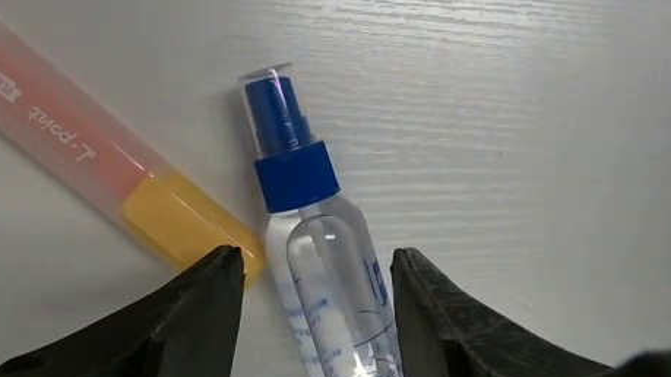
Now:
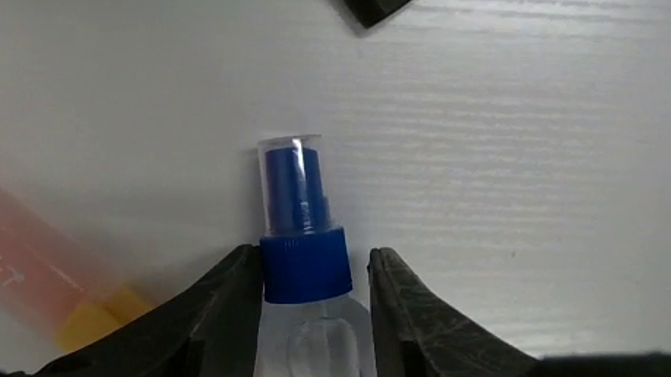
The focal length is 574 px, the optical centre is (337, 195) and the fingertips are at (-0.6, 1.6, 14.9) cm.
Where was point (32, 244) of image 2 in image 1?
[102, 127]
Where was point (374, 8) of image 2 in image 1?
out of view
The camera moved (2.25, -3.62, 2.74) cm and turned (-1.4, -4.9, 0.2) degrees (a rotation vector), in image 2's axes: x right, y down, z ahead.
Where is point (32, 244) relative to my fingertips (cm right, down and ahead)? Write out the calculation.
Match in image 1: (102, 127)
Lens distortion: small
Without the rotation = (102, 127) rotated by (1.4, 4.9, -0.2) degrees = (157, 116)
Disparity in y = 116 - 244 = -128 px
Pixels from centre = 116 - 195 = -79 px
Depth = (focal length * move down - pixels from centre * move ahead) / disparity = (574 * (-3.62) - (-79) * 2.74) / (-128) = (-2077.88 - (-216.46)) / (-128) = -1861.42 / (-128) = 14.5 cm
Right of the camera = (x - centre x) * depth / focal length = (32 - 337) * 14.5 / 574 = -7.7 cm
Down from the camera = (y - centre y) * depth / focal length = (244 - 195) * 14.5 / 574 = 1.2 cm
From the fingertips = (right, down, depth) - fingertips = (-7.7, 1.2, 14.5) - (-0.6, 1.6, 14.9) = (-7.1, -0.4, -0.4) cm
Between the fingers? no
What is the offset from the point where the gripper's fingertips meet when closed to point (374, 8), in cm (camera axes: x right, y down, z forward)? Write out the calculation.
Match in image 1: out of view, so can't triangulate
Depth: about 14.4 cm
Right of the camera = (x - centre x) * depth / focal length = (374 - 337) * 14.4 / 574 = 0.9 cm
Down from the camera = (y - centre y) * depth / focal length = (8 - 195) * 14.4 / 574 = -4.7 cm
From the fingertips = (right, down, depth) - fingertips = (0.9, -4.7, 14.4) - (-0.6, 1.6, 14.9) = (1.5, -6.3, -0.5) cm
Between the fingers? no
